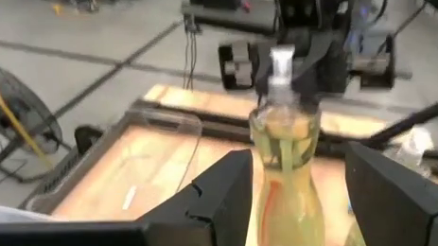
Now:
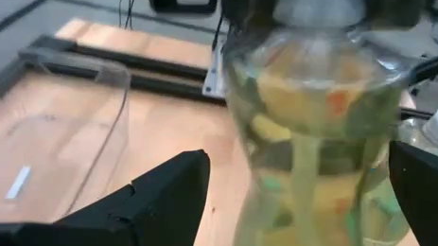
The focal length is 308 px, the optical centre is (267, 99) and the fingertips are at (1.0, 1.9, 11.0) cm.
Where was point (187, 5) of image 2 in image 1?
[241, 85]
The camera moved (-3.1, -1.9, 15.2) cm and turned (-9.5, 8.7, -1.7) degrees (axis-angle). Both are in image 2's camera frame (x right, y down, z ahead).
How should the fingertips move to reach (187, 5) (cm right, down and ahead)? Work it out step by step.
Same point in image 1: (241, 85)
Lens distortion: small, but the shift is too small to rely on once the turn is undone
Depth ~ 16.3 cm
Right of the camera = (x - centre x) * depth / focal length = (187 - 267) * 16.3 / 308 = -4.2 cm
Down from the camera = (y - centre y) * depth / focal length = (5 - 99) * 16.3 / 308 = -5.0 cm
From the fingertips = (right, down, depth) - fingertips = (-4.2, -5.0, 16.3) - (1.0, 1.9, 11.0) = (-5.2, -6.9, 5.3) cm
Between the fingers? no
